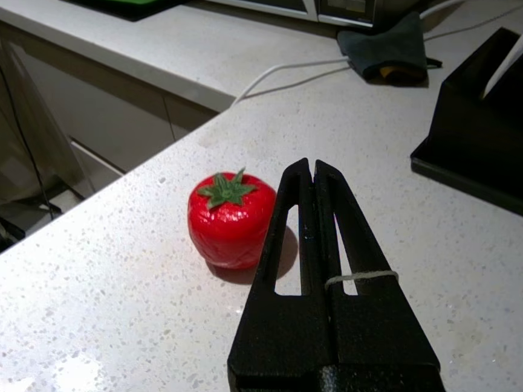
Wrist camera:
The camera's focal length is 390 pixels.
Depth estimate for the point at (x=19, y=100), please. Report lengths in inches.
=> 52.2 inches.
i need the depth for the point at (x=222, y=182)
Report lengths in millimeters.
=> 306 millimeters.
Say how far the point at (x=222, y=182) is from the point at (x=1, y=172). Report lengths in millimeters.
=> 1515 millimeters.
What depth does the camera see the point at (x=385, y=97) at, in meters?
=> 0.499 meters.
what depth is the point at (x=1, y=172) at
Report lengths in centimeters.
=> 149.3 centimeters.
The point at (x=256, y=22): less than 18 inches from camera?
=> No.
